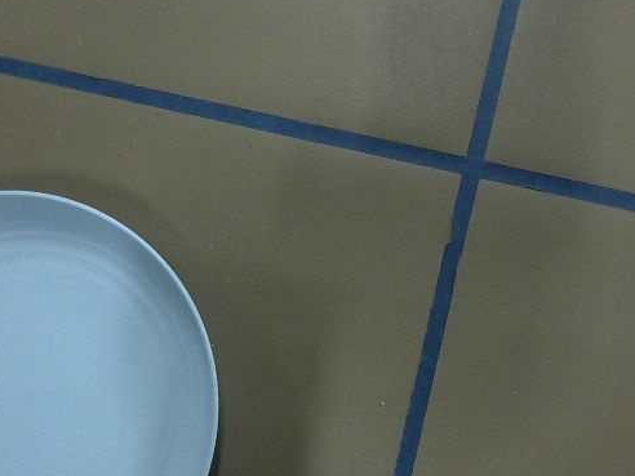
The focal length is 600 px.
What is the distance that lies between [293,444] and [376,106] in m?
0.197

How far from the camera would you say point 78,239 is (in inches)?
13.31

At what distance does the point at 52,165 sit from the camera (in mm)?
354

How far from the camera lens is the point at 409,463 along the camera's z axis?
1.078ft

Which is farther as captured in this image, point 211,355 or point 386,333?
point 386,333

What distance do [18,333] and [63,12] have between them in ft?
0.615

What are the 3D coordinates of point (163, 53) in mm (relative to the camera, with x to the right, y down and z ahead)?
(-89, -107, 352)

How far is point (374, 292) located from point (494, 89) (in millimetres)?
133

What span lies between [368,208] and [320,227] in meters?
0.029

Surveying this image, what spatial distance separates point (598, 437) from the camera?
1.052 ft

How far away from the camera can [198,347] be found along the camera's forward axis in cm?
32.2

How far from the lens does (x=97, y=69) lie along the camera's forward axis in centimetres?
35.5

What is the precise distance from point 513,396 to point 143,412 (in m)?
0.206

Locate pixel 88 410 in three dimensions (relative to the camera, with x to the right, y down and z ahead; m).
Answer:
(-0.129, 0.097, 0.340)

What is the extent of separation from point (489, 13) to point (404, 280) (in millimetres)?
159

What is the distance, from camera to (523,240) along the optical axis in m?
0.329

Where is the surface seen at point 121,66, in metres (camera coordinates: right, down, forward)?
(-0.113, -0.099, 0.353)

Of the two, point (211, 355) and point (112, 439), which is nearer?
point (211, 355)

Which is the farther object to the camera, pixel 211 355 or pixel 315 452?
pixel 315 452

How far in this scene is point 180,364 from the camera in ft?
1.089

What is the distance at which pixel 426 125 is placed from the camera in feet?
1.105
